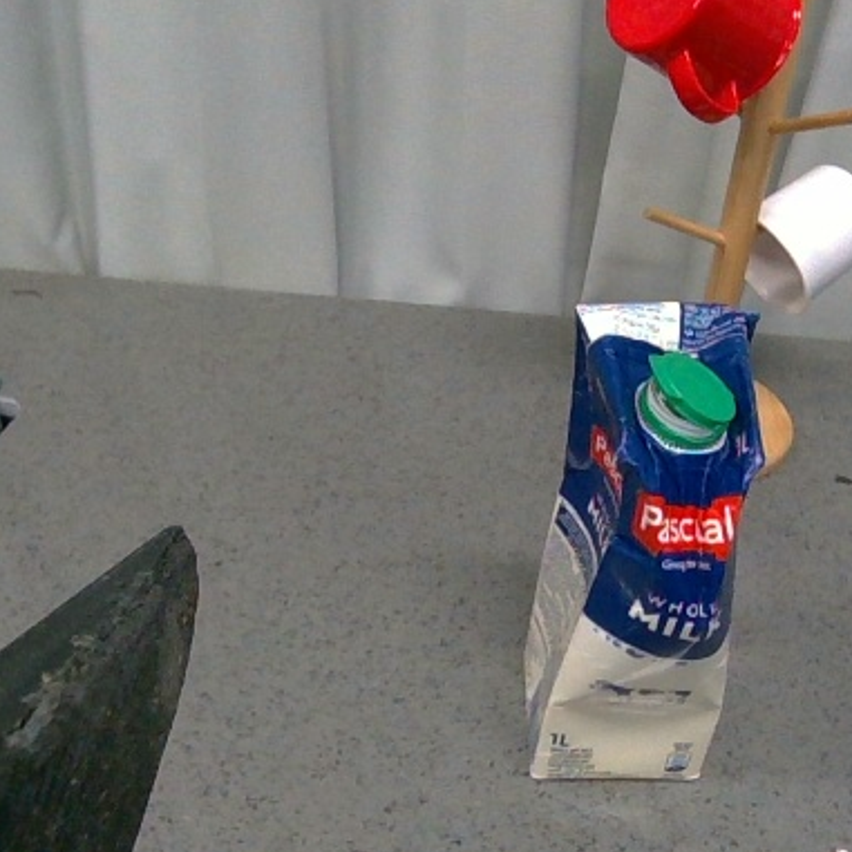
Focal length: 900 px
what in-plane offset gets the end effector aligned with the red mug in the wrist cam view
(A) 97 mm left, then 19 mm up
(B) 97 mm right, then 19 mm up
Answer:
(B) 97 mm right, then 19 mm up
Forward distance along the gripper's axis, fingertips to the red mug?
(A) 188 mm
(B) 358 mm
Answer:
(B) 358 mm
